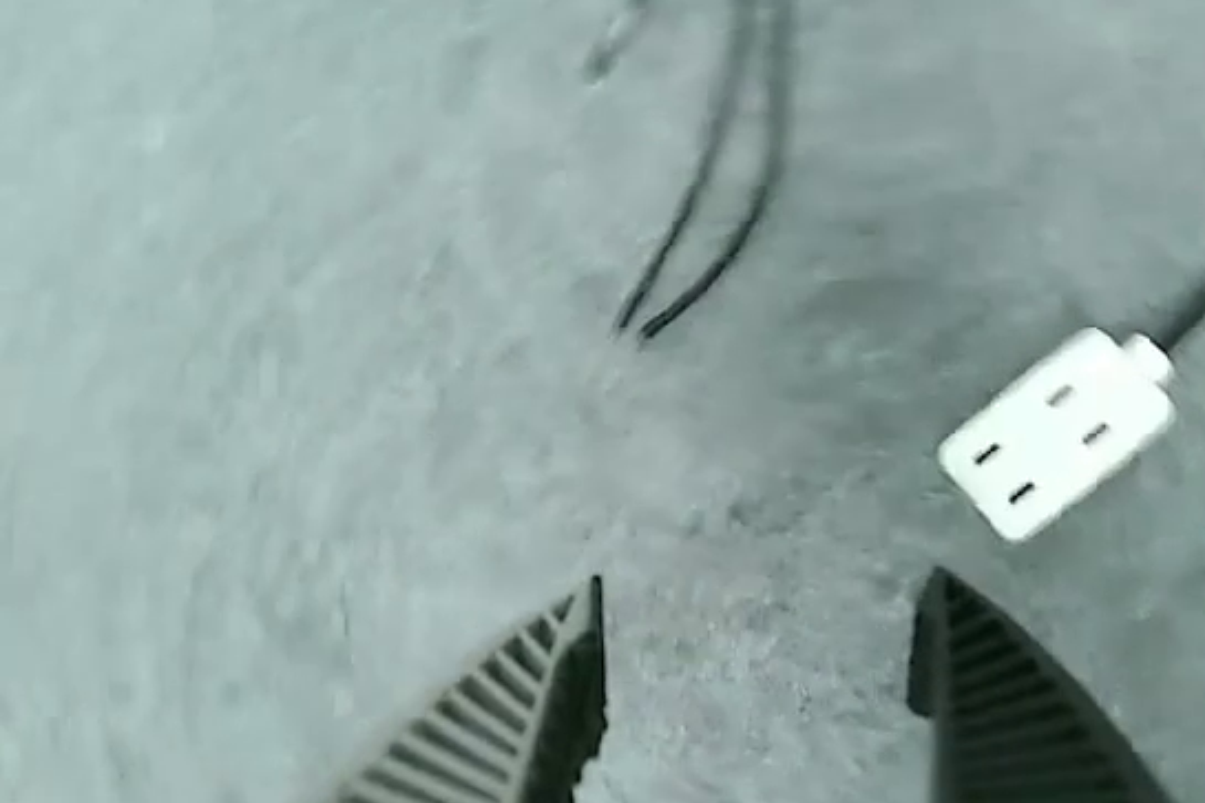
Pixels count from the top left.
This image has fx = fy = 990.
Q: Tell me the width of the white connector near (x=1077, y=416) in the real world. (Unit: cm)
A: 3.2 cm
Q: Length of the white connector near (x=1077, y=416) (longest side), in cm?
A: 6.0 cm
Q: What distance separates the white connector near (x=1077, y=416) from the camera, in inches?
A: 10.0 in
